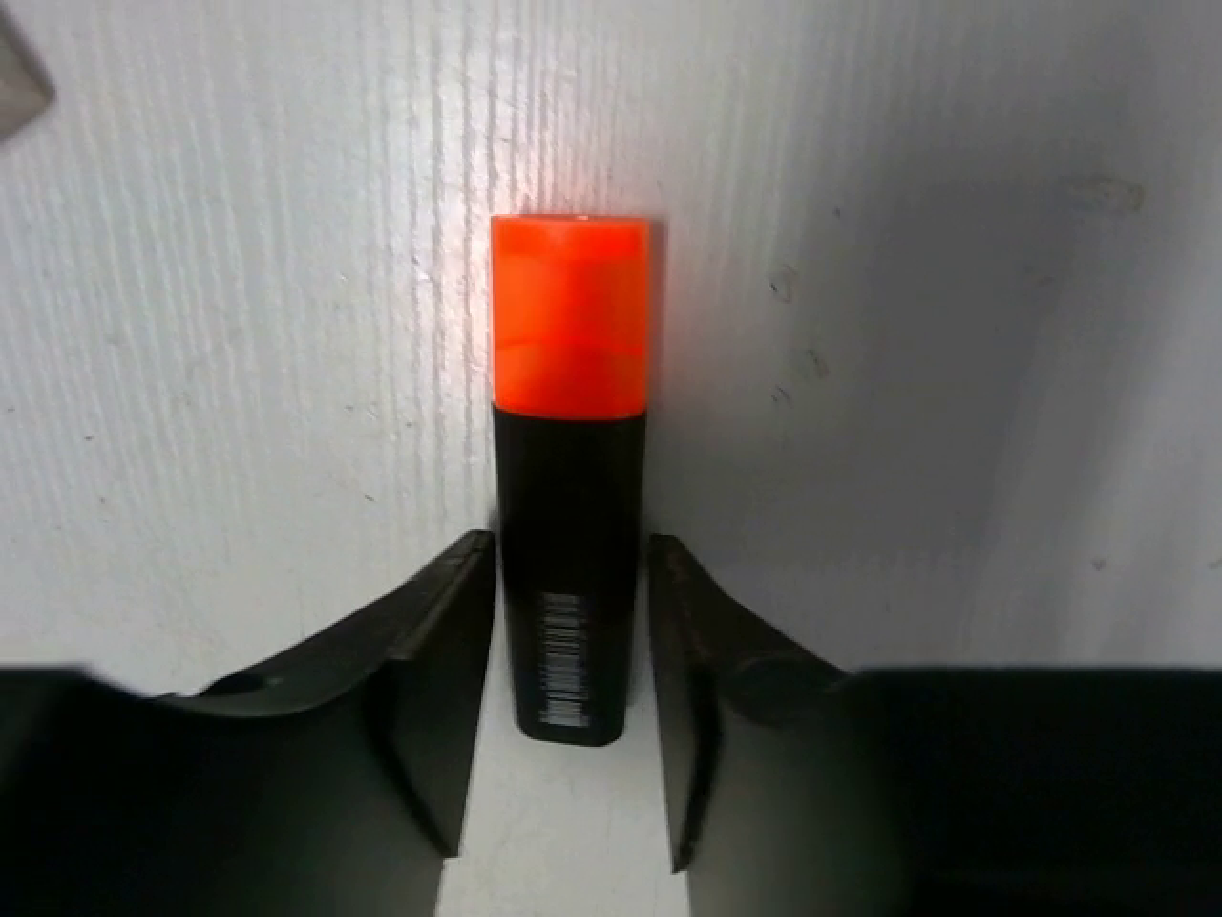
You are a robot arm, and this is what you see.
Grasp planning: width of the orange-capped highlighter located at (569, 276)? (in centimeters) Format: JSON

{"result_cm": 2.5}

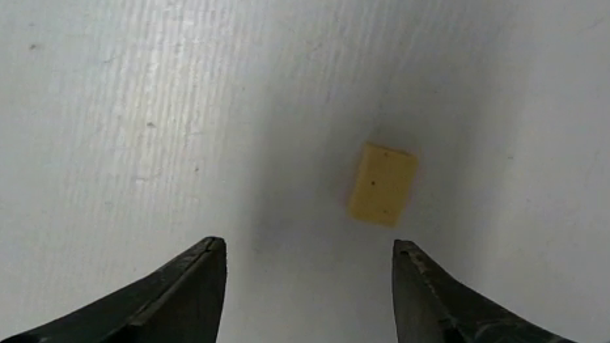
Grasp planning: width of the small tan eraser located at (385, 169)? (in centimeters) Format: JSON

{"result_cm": 2.2}

